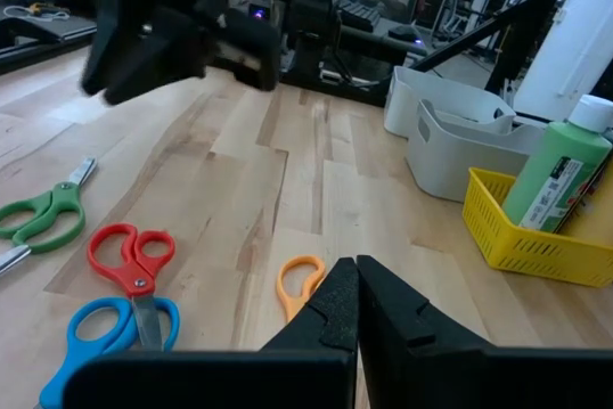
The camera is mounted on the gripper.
[request] To help a person at the camera spot the green bottle seen at (564, 162), should I tell them it's left or right of the orange scissors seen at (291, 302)? Answer in JSON.
[reply] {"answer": "right"}
[request] A card covers exactly one half of the image, left or right. Which half must it be if the yellow tray seen at (518, 250) is hidden? Answer in JSON.
[reply] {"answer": "right"}
[request] Which sideways nudge to the green bottle seen at (564, 162) is the risky one with the orange scissors nearby, left or right from the camera's view? Answer in JSON.
[reply] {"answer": "left"}
